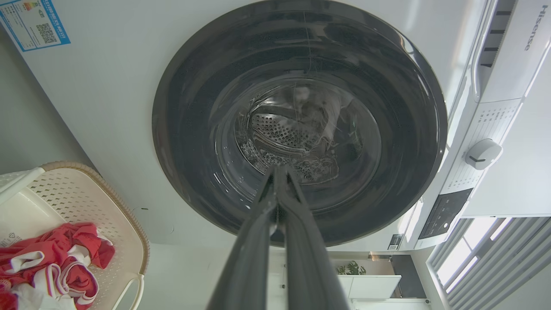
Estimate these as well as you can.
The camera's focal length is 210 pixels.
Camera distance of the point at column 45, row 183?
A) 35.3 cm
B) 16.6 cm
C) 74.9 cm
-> A)
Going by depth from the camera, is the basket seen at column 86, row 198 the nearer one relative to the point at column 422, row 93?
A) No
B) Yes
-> A)
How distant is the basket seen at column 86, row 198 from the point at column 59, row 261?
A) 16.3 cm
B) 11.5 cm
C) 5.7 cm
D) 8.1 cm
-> B)
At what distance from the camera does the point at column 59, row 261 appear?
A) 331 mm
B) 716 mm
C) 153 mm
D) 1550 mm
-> A)
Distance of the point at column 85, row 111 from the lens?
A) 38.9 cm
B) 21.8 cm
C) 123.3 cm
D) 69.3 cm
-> A)
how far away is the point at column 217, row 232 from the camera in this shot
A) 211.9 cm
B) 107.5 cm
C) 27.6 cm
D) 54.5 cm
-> D)
